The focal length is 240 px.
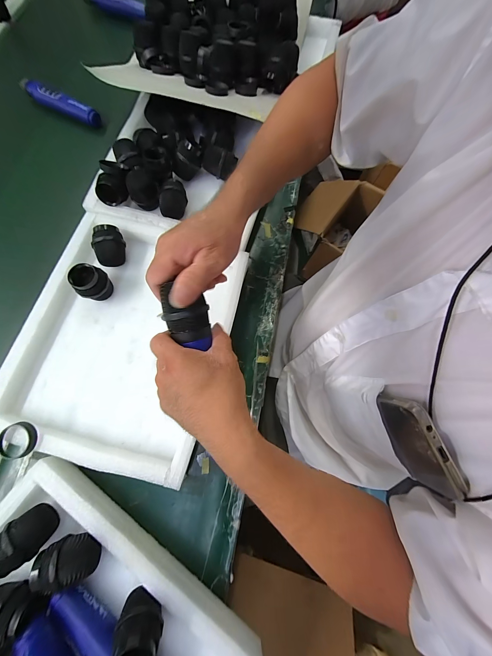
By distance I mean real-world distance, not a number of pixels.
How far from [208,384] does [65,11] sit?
3.610 feet

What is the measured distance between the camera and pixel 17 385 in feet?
1.119

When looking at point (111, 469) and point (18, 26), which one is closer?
point (111, 469)

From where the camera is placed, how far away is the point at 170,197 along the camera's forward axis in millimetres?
397

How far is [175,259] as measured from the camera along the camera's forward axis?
0.227 m

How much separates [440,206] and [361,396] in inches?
7.18

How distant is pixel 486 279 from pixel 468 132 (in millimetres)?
116

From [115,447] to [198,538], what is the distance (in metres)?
0.166

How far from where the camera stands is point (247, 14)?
1.549 feet

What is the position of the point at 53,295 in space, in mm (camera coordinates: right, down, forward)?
(-302, -52, 372)

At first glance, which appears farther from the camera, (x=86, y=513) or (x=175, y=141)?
(x=175, y=141)

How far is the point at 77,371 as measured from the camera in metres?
0.363

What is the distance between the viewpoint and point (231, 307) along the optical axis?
0.374 m

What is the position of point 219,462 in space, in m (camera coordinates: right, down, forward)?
(-0.023, 0.118, 0.217)

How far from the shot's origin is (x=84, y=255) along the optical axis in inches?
15.27

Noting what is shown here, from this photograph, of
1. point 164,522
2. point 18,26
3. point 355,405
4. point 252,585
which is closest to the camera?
point 355,405

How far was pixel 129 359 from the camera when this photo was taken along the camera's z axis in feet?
1.224

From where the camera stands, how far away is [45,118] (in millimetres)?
522

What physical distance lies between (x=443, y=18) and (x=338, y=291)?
0.751 feet

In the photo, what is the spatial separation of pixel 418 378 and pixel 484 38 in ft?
0.795

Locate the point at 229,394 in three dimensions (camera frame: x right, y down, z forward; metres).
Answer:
(-0.015, 0.058, 0.216)

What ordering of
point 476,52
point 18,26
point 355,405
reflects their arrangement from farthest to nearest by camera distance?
1. point 18,26
2. point 355,405
3. point 476,52
